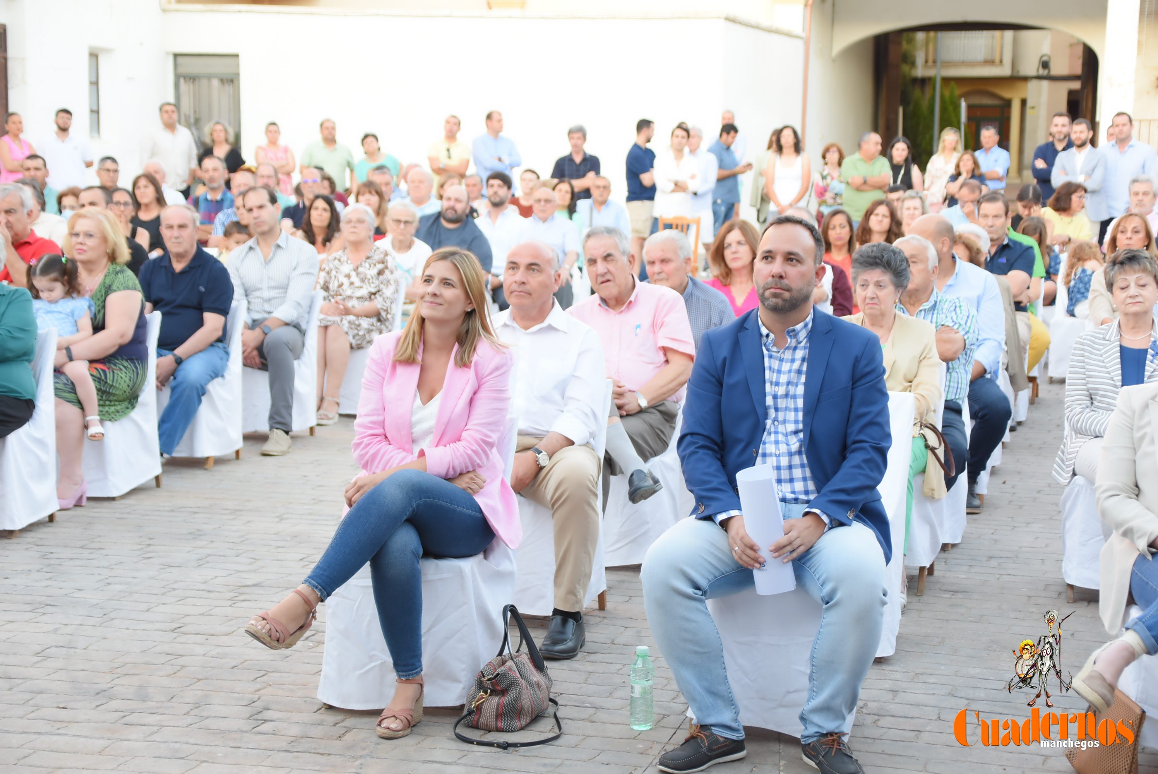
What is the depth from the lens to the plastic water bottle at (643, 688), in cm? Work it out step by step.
Edge pixels: (642, 645), (642, 730)
Physical size across the view ≈ 25.6 cm
Size in pixels = 730 - 645 = 85 px
Focal length ≈ 1250 px
Distance from the camera = focal length · physical size / size in pixels = 1250 · 25.6 / 85 = 376.5 cm
